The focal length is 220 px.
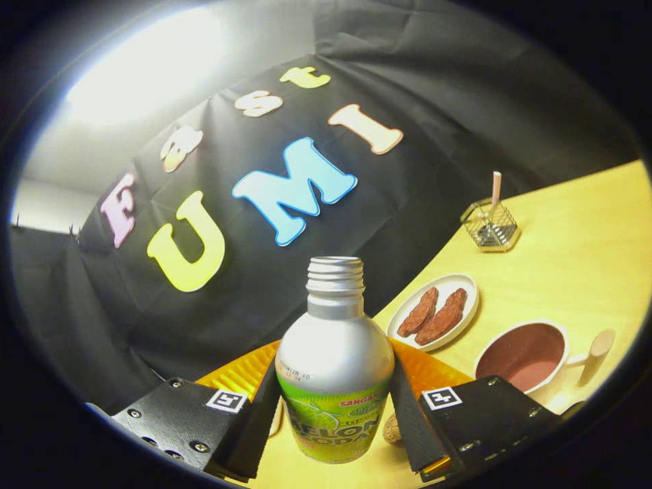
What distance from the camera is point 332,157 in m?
0.70

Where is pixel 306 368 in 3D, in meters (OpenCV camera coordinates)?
(-0.009, 0.063, 0.084)

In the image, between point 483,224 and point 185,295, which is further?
point 185,295

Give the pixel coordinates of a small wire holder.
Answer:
(492, 229)

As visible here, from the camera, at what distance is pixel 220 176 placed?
681 millimetres

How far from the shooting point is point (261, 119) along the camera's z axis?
0.74 m

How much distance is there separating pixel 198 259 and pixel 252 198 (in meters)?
0.28

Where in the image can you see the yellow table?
(580, 265)

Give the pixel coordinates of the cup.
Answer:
(526,354)

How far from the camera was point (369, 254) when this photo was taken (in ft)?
2.11

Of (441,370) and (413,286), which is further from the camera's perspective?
(413,286)

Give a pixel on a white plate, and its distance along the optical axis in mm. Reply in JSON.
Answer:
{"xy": [468, 284], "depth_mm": 337}

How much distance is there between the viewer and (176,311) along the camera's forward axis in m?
0.59

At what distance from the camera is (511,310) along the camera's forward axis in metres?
0.22

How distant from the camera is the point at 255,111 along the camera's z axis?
2.455 ft

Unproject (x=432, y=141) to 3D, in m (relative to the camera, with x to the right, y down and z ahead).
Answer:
(0.418, -0.479, 0.730)

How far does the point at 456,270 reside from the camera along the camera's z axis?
0.45 meters

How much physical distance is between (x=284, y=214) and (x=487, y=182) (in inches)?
31.70

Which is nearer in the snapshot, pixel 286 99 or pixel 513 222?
pixel 513 222

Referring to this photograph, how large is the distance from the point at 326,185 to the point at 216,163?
0.42m

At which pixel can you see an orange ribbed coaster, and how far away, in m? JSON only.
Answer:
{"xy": [237, 373], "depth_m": 0.087}

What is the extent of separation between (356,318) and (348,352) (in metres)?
0.02

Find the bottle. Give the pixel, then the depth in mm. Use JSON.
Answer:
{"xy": [335, 360], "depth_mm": 84}
